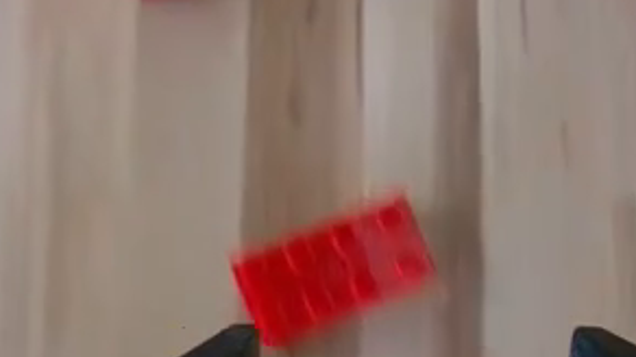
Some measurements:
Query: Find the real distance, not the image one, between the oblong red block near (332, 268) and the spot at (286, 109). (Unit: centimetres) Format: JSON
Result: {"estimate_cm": 6.9}
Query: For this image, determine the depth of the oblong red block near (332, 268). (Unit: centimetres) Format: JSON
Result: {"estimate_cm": 24.0}
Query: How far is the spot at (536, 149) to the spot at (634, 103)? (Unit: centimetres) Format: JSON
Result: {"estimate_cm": 4.2}
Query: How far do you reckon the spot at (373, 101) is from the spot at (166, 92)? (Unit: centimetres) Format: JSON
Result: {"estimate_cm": 8.0}
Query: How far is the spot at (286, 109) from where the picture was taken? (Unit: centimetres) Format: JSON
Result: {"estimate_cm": 27.6}
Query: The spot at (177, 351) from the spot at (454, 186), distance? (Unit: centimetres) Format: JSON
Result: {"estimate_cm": 12.0}
